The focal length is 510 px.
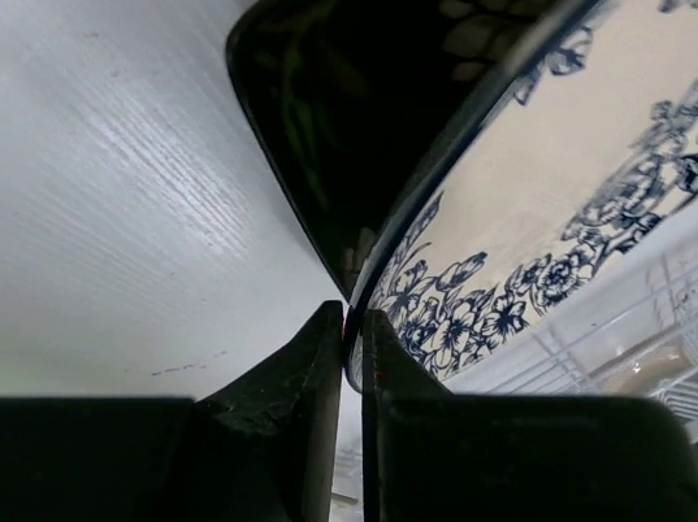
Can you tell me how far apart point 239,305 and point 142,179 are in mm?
87

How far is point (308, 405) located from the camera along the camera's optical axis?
76 mm

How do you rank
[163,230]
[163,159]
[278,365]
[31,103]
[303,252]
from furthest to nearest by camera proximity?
[303,252] > [163,230] > [163,159] > [31,103] > [278,365]

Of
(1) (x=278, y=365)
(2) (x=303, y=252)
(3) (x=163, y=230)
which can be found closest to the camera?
(1) (x=278, y=365)

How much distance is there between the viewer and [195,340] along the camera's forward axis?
26.2 centimetres

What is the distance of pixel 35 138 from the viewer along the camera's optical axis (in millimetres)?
161

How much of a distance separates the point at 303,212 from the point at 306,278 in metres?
0.072

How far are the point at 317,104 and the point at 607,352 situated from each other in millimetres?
425

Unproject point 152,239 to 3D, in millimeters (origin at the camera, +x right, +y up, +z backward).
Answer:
(-77, 8, -205)

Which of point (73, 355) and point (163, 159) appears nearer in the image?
point (163, 159)

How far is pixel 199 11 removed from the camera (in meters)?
0.147

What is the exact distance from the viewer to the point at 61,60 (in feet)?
0.481

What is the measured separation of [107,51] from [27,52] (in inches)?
0.78

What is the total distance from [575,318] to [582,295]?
34 millimetres

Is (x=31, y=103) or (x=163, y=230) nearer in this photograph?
(x=31, y=103)

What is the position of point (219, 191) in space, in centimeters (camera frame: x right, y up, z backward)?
(-4.9, 2.7, -19.7)

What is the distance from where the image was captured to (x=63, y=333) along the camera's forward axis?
229 millimetres

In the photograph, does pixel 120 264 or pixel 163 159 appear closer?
pixel 163 159

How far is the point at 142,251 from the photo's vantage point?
0.208m

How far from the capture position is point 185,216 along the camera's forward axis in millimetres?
201

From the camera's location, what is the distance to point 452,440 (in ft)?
0.105

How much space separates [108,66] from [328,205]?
83mm

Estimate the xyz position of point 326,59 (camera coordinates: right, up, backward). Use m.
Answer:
(-0.006, 0.059, -0.150)
